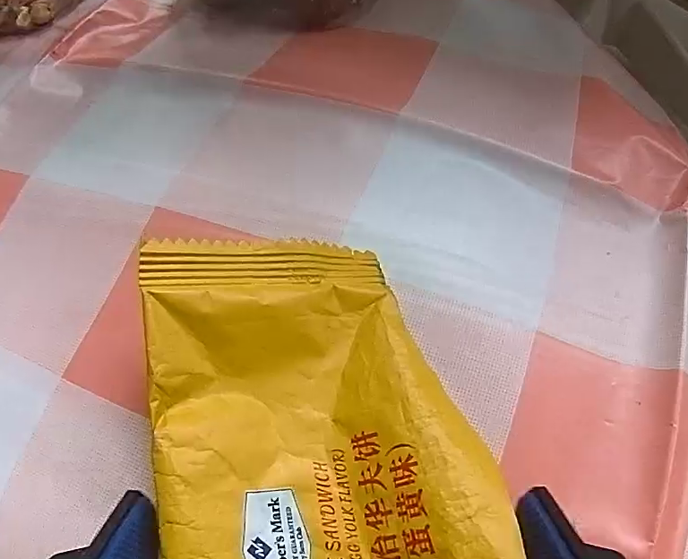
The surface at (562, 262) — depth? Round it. Roughly 6 inches
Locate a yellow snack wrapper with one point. (331, 518)
